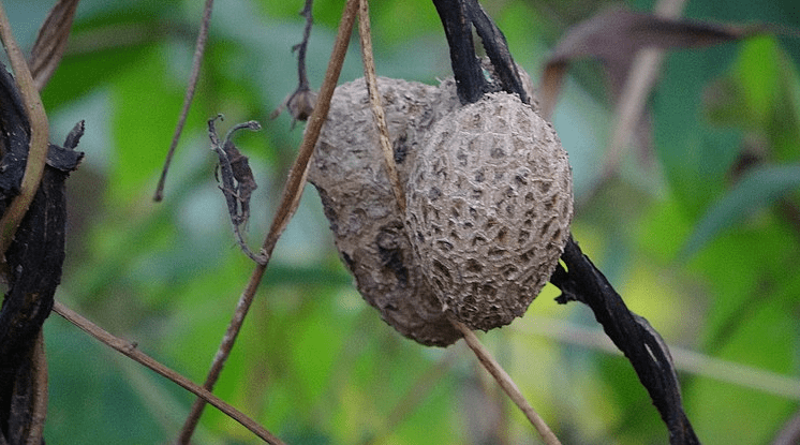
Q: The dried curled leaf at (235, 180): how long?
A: 0.9 inches
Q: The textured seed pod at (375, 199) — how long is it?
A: 1.8 inches
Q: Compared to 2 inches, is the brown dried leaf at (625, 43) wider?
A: no
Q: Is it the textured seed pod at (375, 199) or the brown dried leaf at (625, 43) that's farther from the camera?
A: the brown dried leaf
